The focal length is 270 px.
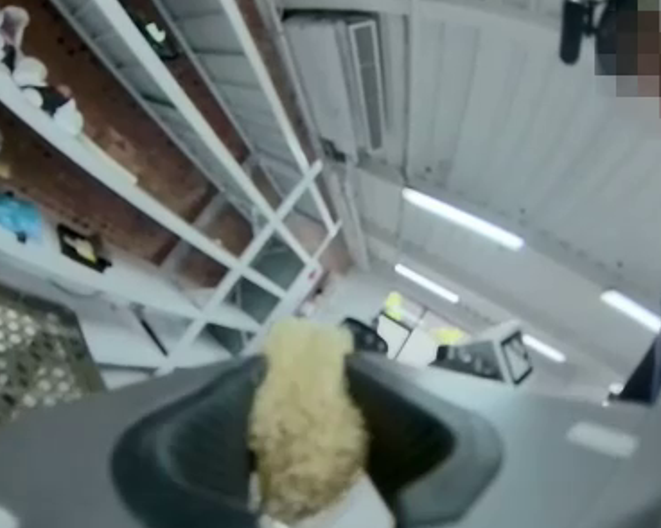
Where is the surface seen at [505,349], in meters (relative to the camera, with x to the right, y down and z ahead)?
(0.168, 0.085, 0.240)

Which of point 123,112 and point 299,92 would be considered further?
point 299,92

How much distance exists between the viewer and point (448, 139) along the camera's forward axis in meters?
1.923

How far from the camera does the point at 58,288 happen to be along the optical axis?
3.636 ft

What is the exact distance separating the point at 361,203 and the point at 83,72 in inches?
138.62

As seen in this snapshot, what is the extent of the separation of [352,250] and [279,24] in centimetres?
393.8

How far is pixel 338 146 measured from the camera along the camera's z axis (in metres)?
2.370

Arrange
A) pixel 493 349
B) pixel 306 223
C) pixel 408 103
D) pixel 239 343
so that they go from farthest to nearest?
1. pixel 306 223
2. pixel 239 343
3. pixel 408 103
4. pixel 493 349

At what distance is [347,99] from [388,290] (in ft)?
13.927

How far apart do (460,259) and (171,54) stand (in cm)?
378.8

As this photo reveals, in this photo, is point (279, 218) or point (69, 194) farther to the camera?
point (279, 218)

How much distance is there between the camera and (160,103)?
958mm

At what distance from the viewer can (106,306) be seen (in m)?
1.416

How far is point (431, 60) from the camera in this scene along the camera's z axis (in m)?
1.390

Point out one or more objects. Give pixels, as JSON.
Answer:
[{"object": "sponge", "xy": [304, 412]}]

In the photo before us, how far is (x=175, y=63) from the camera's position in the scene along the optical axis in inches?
42.64

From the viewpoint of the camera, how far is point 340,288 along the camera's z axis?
17.496 ft

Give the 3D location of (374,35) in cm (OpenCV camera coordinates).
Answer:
(29.4, -131.7, 123.5)
